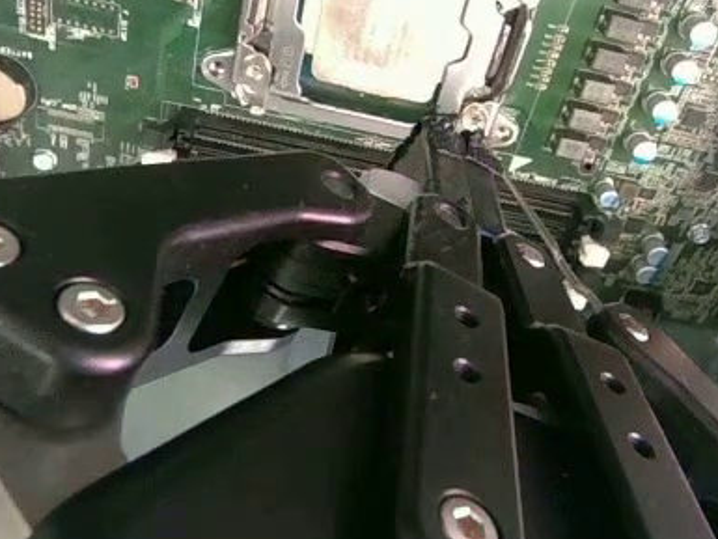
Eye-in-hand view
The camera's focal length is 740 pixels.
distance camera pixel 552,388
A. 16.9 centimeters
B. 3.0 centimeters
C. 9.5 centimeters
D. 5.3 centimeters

C

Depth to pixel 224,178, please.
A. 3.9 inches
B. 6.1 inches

A

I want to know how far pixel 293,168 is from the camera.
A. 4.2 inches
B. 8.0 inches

A

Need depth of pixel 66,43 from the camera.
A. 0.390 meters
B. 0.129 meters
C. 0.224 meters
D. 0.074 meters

C

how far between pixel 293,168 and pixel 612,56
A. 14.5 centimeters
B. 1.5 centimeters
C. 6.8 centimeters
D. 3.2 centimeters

A

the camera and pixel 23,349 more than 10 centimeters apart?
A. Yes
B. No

B

